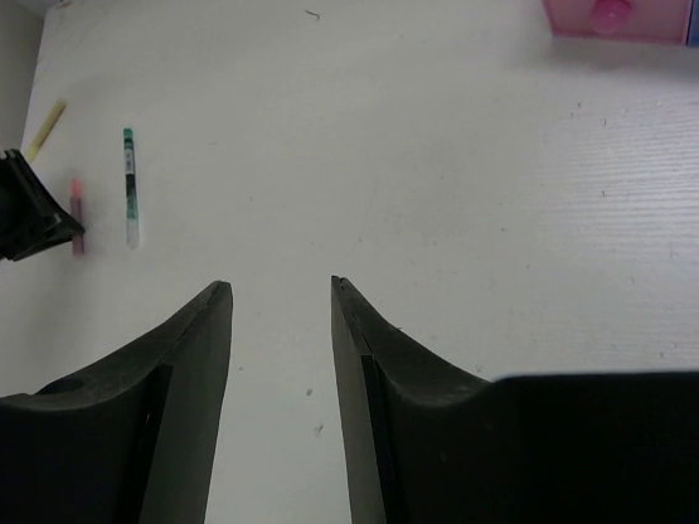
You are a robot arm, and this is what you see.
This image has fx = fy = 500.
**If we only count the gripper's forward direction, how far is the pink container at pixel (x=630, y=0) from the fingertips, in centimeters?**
17.8 cm

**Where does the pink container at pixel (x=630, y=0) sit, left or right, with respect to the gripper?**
Right

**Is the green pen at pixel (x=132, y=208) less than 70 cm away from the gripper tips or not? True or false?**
True

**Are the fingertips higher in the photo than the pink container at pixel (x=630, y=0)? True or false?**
False

